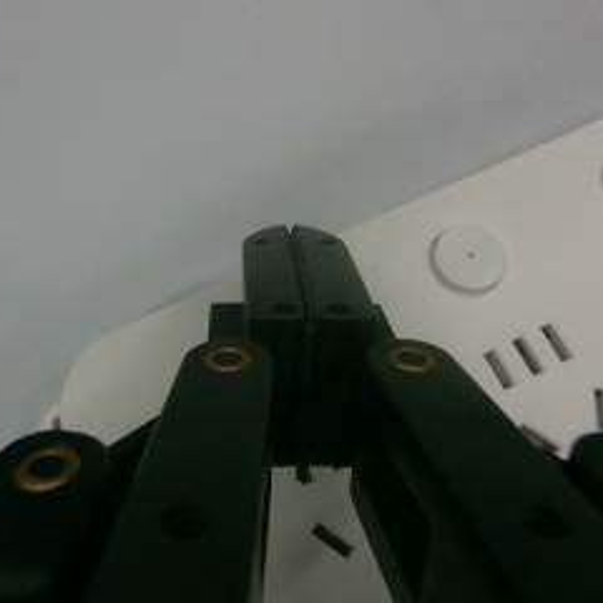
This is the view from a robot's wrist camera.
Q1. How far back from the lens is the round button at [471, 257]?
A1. 111 mm

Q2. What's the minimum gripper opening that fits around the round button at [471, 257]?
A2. 15 mm

